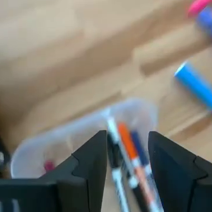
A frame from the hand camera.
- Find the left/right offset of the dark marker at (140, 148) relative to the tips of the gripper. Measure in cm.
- 2.5 cm right.
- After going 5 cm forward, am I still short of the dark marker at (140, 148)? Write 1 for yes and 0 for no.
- 1
